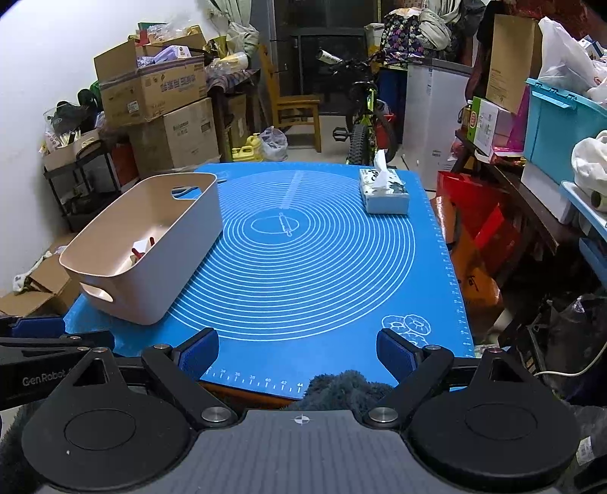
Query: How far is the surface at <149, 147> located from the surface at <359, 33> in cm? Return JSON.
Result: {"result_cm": 267.1}
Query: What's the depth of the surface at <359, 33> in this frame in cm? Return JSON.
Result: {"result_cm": 225.0}
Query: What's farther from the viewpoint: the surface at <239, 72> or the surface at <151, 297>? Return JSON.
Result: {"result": "surface at <239, 72>"}
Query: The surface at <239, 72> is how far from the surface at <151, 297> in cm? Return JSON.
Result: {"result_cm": 163.4}
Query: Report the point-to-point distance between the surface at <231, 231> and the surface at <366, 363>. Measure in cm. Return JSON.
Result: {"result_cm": 37.6}
